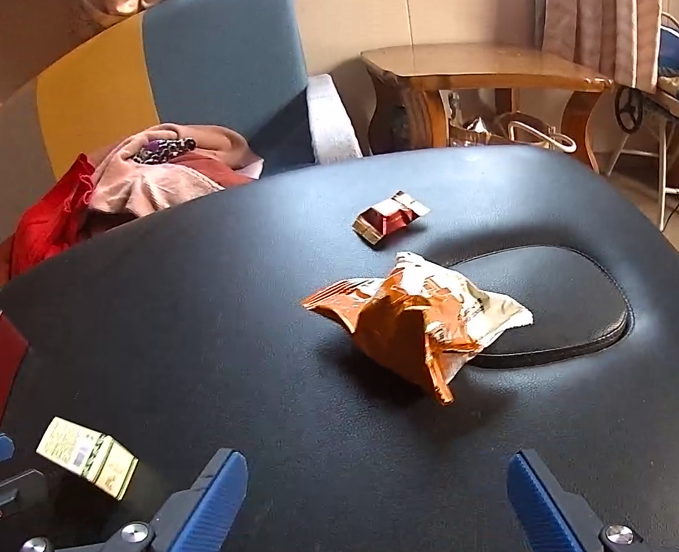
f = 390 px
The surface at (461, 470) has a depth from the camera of 17.5 centimetres.
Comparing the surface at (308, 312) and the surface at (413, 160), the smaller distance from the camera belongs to the surface at (308, 312).
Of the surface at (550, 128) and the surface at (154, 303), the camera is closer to the surface at (154, 303).
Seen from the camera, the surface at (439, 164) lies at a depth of 43.0 centimetres.
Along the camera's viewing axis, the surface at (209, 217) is 43.1 centimetres out.
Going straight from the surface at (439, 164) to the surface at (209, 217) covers 26.9 centimetres.
